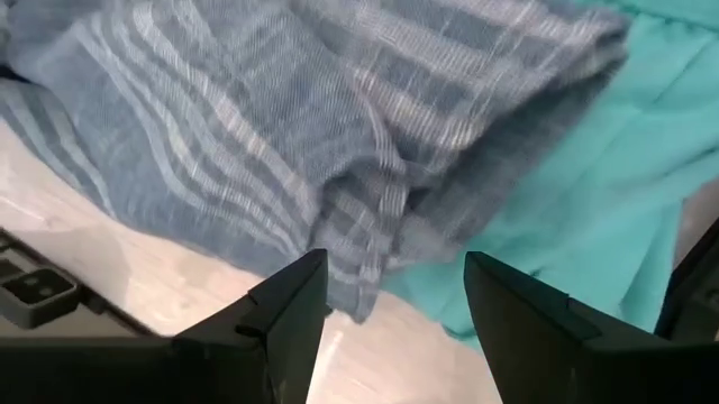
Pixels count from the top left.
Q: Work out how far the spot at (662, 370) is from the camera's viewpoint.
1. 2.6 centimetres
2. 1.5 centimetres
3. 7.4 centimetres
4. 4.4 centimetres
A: 4. 4.4 centimetres
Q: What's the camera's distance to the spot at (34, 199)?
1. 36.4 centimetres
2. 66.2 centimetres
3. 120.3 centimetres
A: 1. 36.4 centimetres
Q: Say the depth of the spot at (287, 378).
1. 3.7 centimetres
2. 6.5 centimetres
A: 2. 6.5 centimetres
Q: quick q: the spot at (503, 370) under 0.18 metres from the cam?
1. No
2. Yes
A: 2. Yes
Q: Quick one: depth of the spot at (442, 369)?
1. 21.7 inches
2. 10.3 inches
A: 2. 10.3 inches
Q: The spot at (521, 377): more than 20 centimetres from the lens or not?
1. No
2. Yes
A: 1. No
